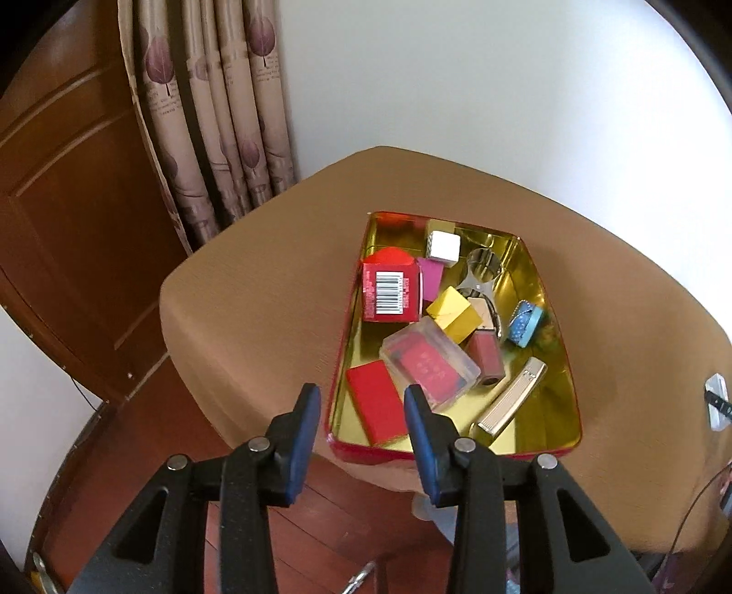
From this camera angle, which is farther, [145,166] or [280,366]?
[145,166]

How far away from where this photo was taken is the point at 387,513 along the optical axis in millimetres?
612

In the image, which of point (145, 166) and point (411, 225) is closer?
point (411, 225)

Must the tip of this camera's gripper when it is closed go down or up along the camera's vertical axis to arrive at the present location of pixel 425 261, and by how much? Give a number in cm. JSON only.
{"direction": "up", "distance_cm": 8.9}

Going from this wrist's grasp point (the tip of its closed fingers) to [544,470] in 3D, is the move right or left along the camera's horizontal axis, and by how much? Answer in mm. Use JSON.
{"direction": "right", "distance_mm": 53}

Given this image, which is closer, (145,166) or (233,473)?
(233,473)

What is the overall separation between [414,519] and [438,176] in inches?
32.94

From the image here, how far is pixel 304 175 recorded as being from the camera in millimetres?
845

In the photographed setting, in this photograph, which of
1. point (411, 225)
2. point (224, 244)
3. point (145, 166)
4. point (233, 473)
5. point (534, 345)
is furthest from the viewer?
point (145, 166)

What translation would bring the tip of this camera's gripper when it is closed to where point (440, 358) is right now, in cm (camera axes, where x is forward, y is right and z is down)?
(8.2, 6.1, 0.1)

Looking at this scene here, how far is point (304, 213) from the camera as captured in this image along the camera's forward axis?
1.341 feet

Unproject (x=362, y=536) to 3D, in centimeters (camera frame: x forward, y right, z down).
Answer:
(57.2, -0.1, 59.1)

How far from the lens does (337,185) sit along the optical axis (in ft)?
1.542

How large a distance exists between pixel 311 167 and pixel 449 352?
80.3 centimetres

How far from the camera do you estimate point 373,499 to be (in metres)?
0.639

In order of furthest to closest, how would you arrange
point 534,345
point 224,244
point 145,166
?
point 145,166, point 224,244, point 534,345

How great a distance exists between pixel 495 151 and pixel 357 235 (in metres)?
0.397

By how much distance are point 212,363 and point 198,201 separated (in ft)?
1.796

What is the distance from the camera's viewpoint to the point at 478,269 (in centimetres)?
29.9

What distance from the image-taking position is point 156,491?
5.0cm

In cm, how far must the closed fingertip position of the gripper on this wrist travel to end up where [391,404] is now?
7.3

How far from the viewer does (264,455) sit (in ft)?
0.233

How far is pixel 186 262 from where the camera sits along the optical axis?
13.48 inches

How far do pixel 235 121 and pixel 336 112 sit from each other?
0.274 m

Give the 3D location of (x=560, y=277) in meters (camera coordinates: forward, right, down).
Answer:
(0.332, 0.286, -0.052)

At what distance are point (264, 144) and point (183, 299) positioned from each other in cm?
63.2

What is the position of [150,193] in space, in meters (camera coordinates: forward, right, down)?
(0.557, -0.584, -0.328)
